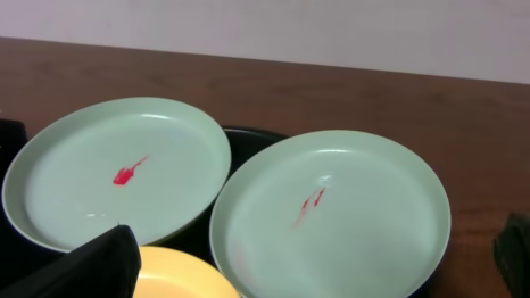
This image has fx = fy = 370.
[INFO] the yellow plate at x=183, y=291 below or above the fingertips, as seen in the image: below
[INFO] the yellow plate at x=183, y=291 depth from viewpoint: 25.2 centimeters
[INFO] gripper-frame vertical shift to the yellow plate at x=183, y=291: down by 14.4 centimeters
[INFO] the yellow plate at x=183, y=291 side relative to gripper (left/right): left
